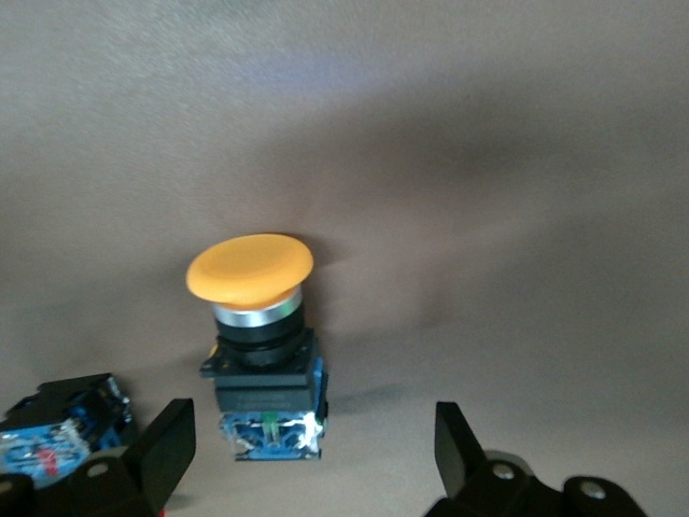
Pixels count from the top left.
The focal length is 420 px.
Q1. Give me the depth of the spot at 474,206. Reply in plain English.
A1. Around 14.0 centimeters.

Q2. Give me the depth of the spot at 262,474. Reply in plain English.
A2. Around 19.0 centimeters.

Q3. Give me the depth of the spot at 351,461. Reply in plain English.
A3. Around 18.4 centimeters.

